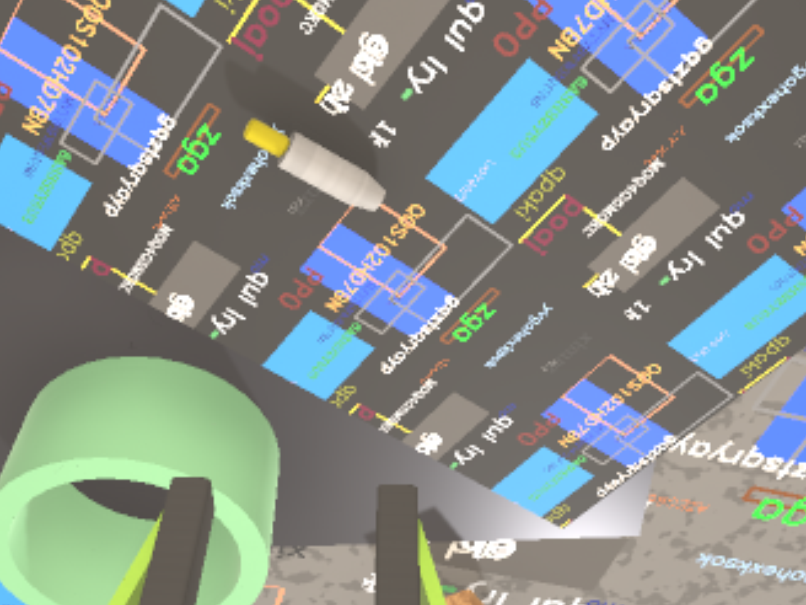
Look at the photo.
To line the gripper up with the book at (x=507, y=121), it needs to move 4 cm to the right.
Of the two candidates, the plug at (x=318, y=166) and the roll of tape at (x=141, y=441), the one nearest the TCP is the plug.
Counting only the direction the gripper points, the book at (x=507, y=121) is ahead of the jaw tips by 13 cm.
